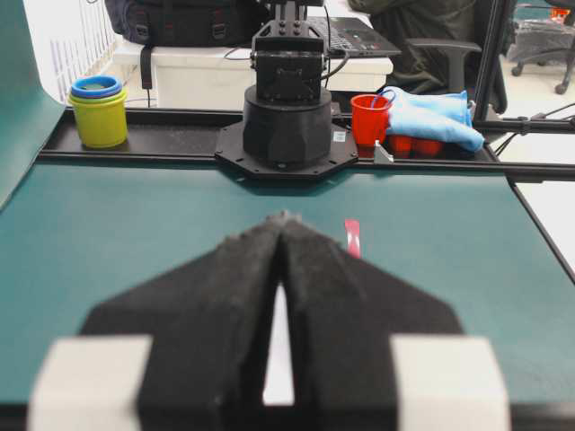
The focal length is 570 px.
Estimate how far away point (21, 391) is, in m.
0.47
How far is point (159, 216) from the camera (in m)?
0.69
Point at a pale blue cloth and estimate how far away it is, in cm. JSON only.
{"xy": [432, 116], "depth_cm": 84.9}
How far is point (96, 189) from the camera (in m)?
0.74
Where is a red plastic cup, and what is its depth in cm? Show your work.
Location: (370, 120)
Edge pixels: (351, 121), (387, 121)
Apparent span = 387 - 351 = 36 px
Real span: about 5.4 cm
Distance from the camera = focal length * real span / apparent span = 570 * 5.4 / 36 = 85.5 cm
